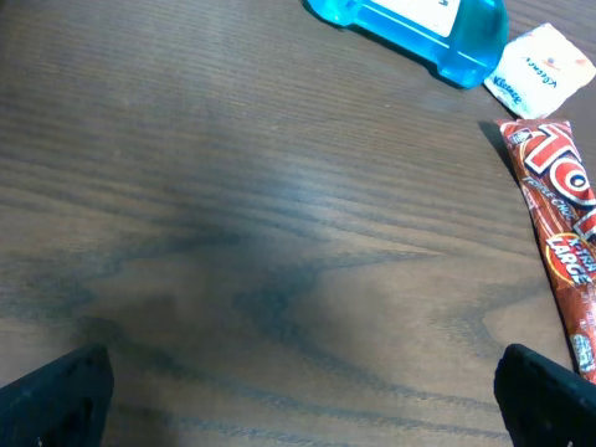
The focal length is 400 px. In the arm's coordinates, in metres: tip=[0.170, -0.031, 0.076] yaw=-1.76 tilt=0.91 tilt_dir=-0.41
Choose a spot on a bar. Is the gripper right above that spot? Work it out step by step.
Bar: at (577, 248)
Where the gripper would land: (242, 382)
Error right in the image ≈ 0.186 m
Error up in the image ≈ 0.074 m
Image right, in the arm's axes = (cos(yaw), sin(yaw)) = (cos(-1.76), sin(-1.76)) = (-0.188, -0.982)
Image up, in the arm's axes = (-sin(yaw), cos(yaw)) = (0.982, -0.188)
Move = error right × image right + error up × image up = 0.186 × (-0.188, -0.982) + 0.074 × (0.982, -0.188) = (0.038, -0.197) m
Target = tip + move = (0.170, -0.031) + (0.038, -0.197) = (0.208, -0.228) m
Distance to move = √(0.038² + (-0.197)²) = 0.201 m
Lined up (within 0.02 m)? 0.201 ≥ 0.02, so no
